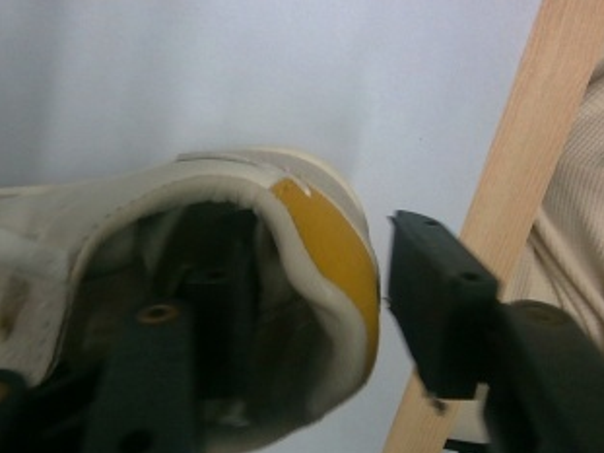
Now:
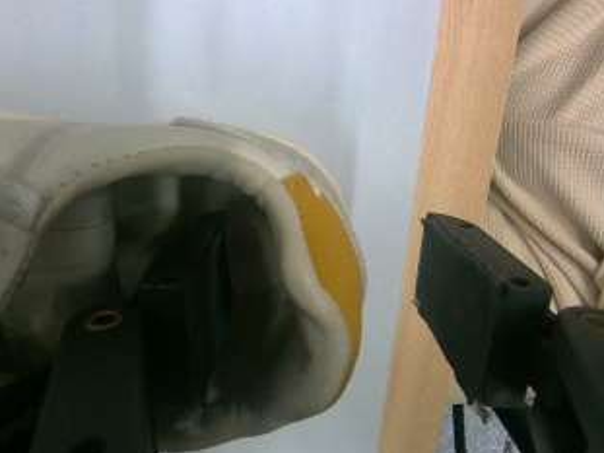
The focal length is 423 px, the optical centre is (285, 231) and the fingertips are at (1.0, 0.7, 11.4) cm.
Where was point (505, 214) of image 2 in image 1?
[536, 252]
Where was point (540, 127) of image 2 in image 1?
[589, 174]
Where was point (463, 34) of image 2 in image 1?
[546, 46]
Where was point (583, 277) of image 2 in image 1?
[600, 329]
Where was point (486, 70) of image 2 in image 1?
[561, 86]
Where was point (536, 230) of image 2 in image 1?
[564, 274]
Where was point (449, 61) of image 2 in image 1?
[528, 69]
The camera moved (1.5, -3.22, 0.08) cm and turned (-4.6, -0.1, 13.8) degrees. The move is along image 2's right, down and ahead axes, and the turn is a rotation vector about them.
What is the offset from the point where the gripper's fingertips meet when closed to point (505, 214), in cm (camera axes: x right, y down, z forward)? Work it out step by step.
In image 1: (536, 252)
Lens distortion: small
Corrected for the turn = (536, 252) rotated by (4.6, 0.1, -13.8) degrees = (532, 157)
Disparity in y = 157 - 214 = -57 px
Pixels from centre = 157 - 231 = -74 px
Depth = (focal length × move down - pixels from centre × move ahead) / disparity = (423 × (-3.22) - (-74) × 0.08) / (-57) = (-1362.06 - (-5.92)) / (-57) = -1356.14 / (-57) = 23.8 cm
Right of the camera = (x - centre x) × depth / focal length = (505 - 285) × 23.8 / 423 = 12.4 cm
Down from the camera = (y - centre y) × depth / focal length = (214 - 231) × 23.8 / 423 = -1.0 cm
Offset = (right, down, depth) - fingertips = (12.4, -1.0, 23.8) - (1.0, 0.7, 11.4) = (11.4, -1.7, 12.4) cm
Would the fingertips close on that exact spot? no
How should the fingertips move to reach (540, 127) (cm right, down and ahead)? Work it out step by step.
In image 1: (589, 174)
Lens distortion: small
Corrected for the turn = (589, 174) rotated by (4.6, 0.1, -13.8) degrees = (570, 66)
Disparity in y = 66 - 127 = -61 px
Pixels from centre = 66 - 231 = -165 px
Depth = (focal length × move down - pixels from centre × move ahead) / disparity = (423 × (-3.22) - (-165) × 0.08) / (-61) = (-1362.06 - (-13.2)) / (-61) = -1348.86 / (-61) = 22.1 cm
Right of the camera ≈ 13.5 cm
Down from the camera ≈ -5.5 cm
Offset = (right, down, depth) - fingertips = (13.5, -5.5, 22.1) - (1.0, 0.7, 11.4) = (12.5, -6.2, 10.7) cm
Would the fingertips close on that exact spot? no
